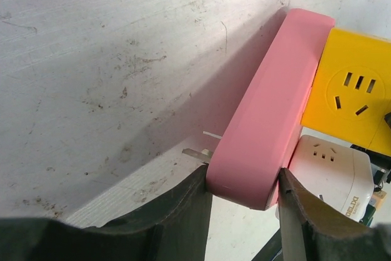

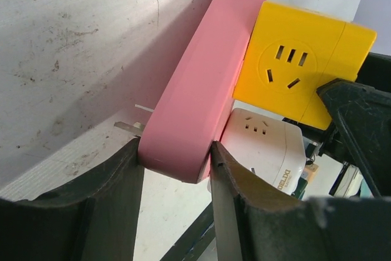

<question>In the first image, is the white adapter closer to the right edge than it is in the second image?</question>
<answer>yes</answer>
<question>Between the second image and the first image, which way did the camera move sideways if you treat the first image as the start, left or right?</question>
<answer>right</answer>
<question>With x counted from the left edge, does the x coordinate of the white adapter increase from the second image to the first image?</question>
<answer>yes</answer>
